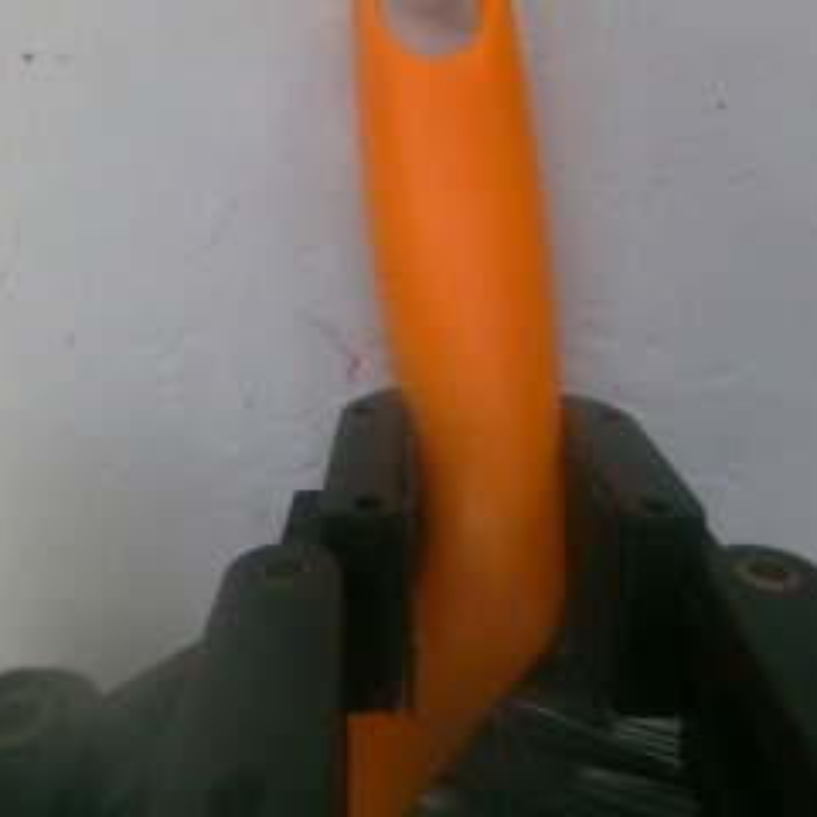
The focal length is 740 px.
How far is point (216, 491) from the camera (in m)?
0.114
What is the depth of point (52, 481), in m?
0.115
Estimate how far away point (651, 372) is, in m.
0.113
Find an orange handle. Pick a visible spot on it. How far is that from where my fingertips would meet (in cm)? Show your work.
Where the fingertips would meet: pixel (472, 450), depth ≈ 11.2 cm
Orange handle: pixel (447, 144), depth ≈ 8.4 cm
Forward = object depth - fingertip depth = 8.4 - 11.2 = -2.8 cm
Right of the fingertips ≈ -0.5 cm
Down from the fingertips ≈ -3.7 cm
Distance = √(forward² + right² + down²) = √((-2.8)² + (-0.5)² + (-3.7)²) = 4.7 cm
